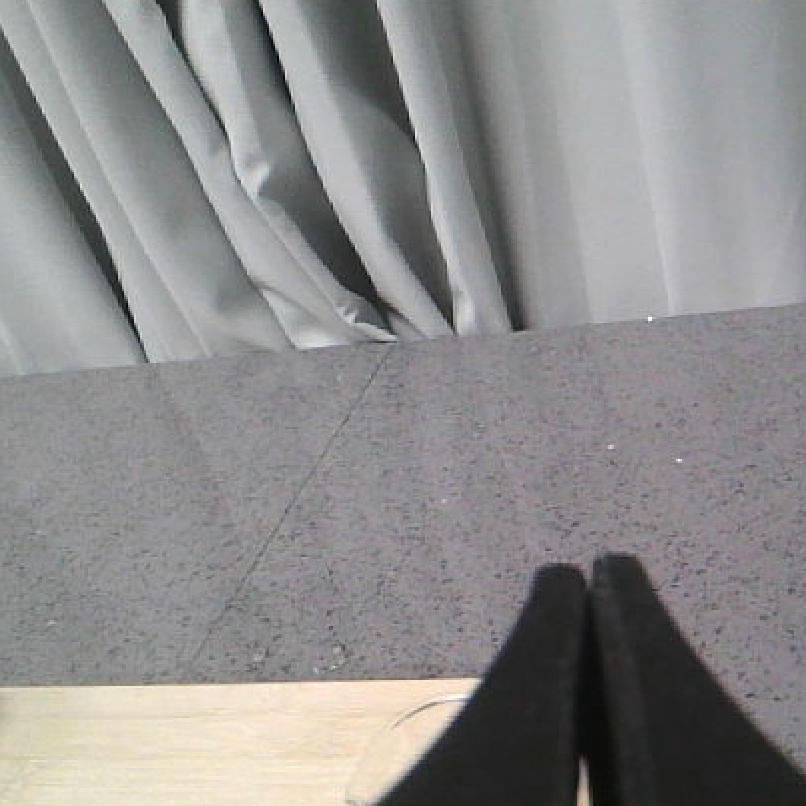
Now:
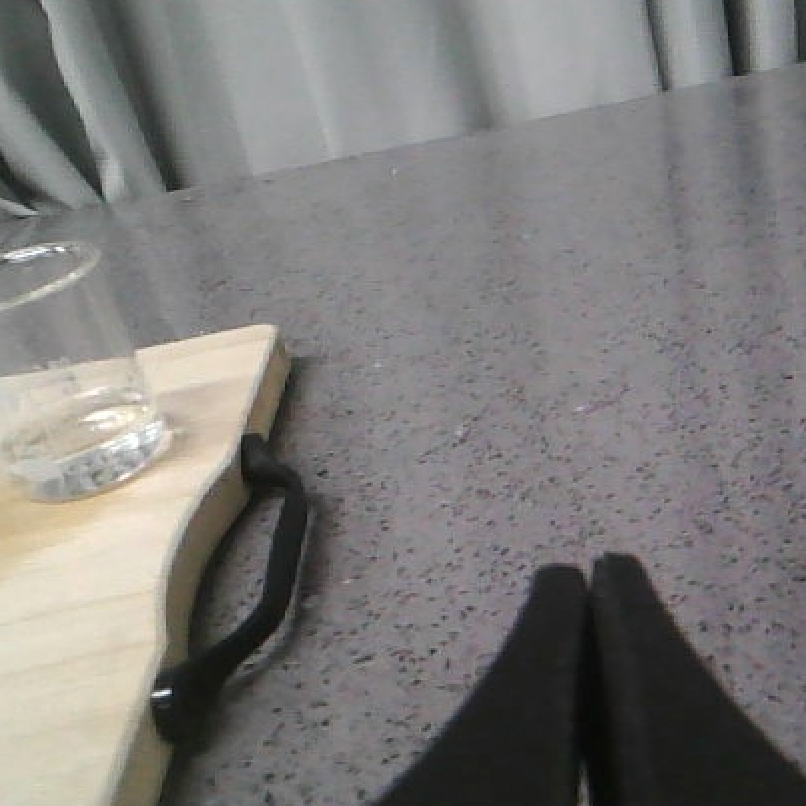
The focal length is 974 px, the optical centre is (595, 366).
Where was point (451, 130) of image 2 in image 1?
[799, 295]
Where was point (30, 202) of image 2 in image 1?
[393, 325]
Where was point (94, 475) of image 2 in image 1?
out of view
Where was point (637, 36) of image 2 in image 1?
out of view
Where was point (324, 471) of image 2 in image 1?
out of view
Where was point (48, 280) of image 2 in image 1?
hidden
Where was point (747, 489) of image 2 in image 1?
out of view
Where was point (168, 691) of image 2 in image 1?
out of view
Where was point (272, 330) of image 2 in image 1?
hidden
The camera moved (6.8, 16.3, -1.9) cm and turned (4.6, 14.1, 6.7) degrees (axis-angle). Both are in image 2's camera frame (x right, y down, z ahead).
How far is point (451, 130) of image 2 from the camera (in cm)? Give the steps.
In image 1: (799, 295)
Lens distortion: small
With the camera's turn undone = (799, 295) rotated by (-4.6, -14.1, -6.7) degrees = (552, 365)
Shift in y = 365 - 130 = 235 px
Pixels from centre = 365 - 366 = -1 px
Depth = (focal length * move down - pixels from centre * move ahead) / shift = (974 * 16.3 - (-1) * (-1.9)) / 235 = (15876.2 - 1.9) / 235 = 15874.3 / 235 = 67.6 cm
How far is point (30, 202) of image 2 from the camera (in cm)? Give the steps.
In image 1: (393, 325)
Lens distortion: small
With the camera's turn undone = (393, 325) rotated by (-4.6, -14.1, -6.7) degrees = (125, 444)
Shift in y = 444 - 202 = 242 px
Pixels from centre = 444 - 366 = 78 px
Depth = (focal length * move down - pixels from centre * move ahead) / shift = (974 * 16.3 - 78 * (-1.9)) / 242 = (15876.2 - (-148.2)) / 242 = 16024.4 / 242 = 66.2 cm
